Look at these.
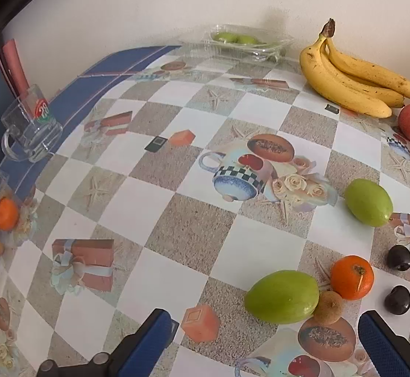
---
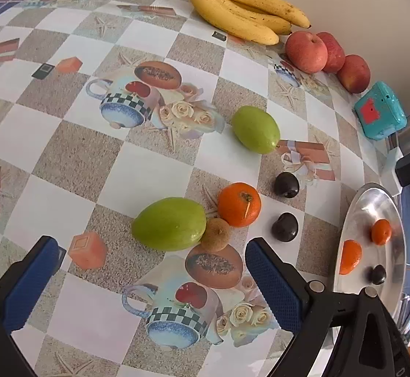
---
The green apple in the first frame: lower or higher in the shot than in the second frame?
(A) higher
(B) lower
B
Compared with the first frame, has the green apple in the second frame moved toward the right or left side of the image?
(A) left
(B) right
A
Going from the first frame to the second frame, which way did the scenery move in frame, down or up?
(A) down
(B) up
B
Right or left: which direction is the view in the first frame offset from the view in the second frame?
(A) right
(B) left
B
